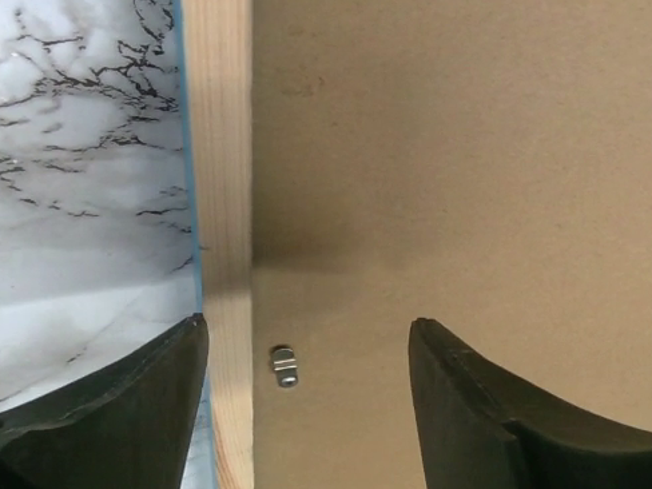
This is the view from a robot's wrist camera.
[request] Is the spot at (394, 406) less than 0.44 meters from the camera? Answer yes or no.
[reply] yes
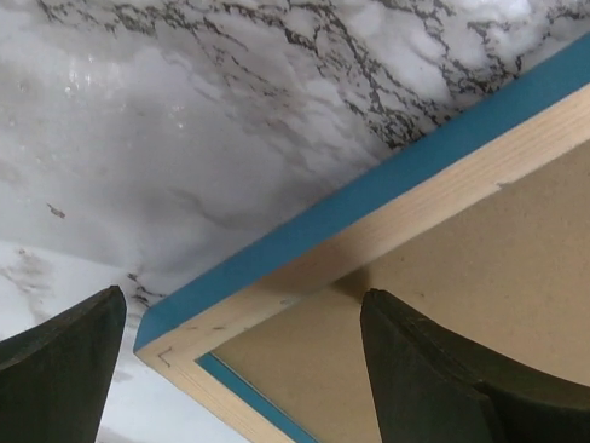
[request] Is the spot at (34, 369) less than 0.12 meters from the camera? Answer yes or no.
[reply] yes
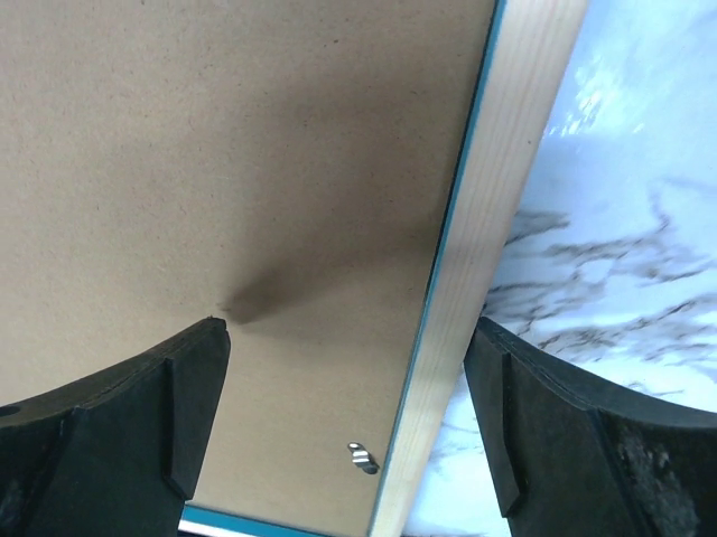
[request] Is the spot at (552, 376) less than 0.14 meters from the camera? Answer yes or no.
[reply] yes
